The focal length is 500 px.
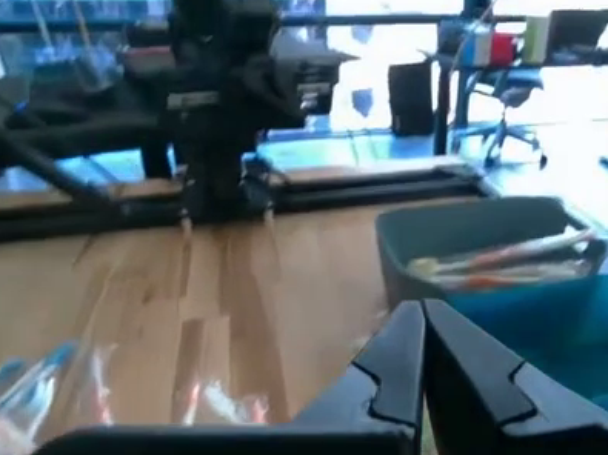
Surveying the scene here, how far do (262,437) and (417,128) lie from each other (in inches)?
144.10

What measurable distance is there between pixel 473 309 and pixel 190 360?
24.4 centimetres

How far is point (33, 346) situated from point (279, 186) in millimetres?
372

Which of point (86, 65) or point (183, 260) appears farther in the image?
point (86, 65)

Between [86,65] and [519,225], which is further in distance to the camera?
[86,65]

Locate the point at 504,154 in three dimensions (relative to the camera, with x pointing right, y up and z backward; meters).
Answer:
(1.405, 0.516, -3.341)

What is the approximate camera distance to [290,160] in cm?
335.4

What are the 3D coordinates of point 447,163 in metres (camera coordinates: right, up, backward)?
(0.239, 0.107, -0.807)

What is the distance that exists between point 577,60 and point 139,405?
2417mm

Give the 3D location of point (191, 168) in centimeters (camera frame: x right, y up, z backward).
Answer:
(-14.5, 7.9, -69.1)

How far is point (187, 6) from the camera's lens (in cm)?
50.2

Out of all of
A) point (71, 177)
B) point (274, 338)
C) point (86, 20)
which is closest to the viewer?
point (274, 338)

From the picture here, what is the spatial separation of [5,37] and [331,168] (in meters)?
3.29

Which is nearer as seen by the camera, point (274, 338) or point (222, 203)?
point (274, 338)

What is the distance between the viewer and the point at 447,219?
517 mm

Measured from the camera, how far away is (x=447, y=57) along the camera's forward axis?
227.1 cm

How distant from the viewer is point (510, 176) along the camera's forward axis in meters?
2.99

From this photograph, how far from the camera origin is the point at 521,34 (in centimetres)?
216.1

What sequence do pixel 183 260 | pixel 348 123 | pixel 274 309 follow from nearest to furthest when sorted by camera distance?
pixel 274 309
pixel 183 260
pixel 348 123

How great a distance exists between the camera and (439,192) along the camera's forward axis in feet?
2.36

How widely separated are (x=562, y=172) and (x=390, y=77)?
1328mm

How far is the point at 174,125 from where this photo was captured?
470 millimetres

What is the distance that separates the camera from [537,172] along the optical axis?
299.5 cm
